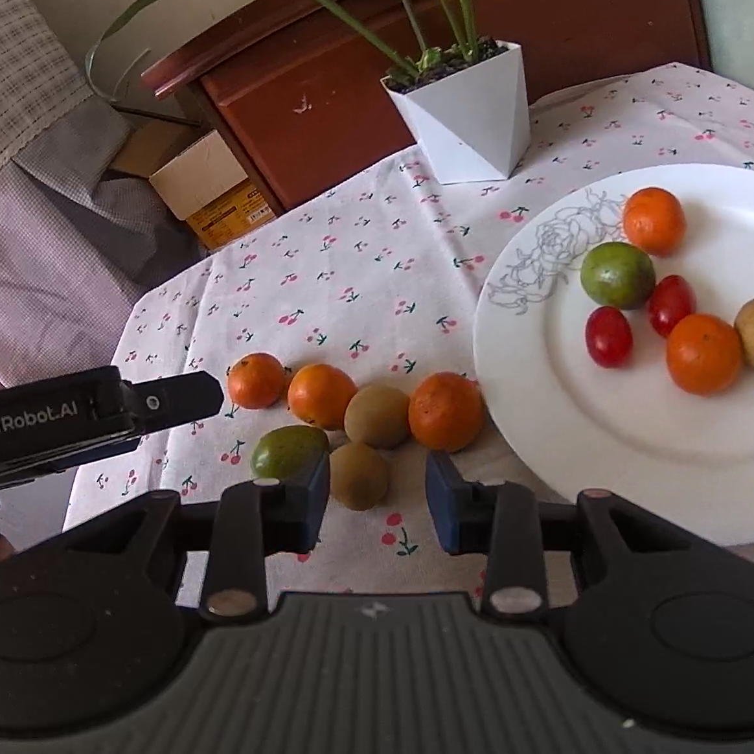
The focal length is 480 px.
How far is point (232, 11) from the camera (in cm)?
58.9
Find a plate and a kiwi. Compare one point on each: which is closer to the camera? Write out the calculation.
Plate: at (704, 495), depth ~ 12.0 cm
Kiwi: at (357, 474), depth ~ 17.7 cm
Comparison: 12.0 < 17.7
Closer to the camera: plate
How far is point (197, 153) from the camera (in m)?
0.483
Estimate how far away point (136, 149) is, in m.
0.548
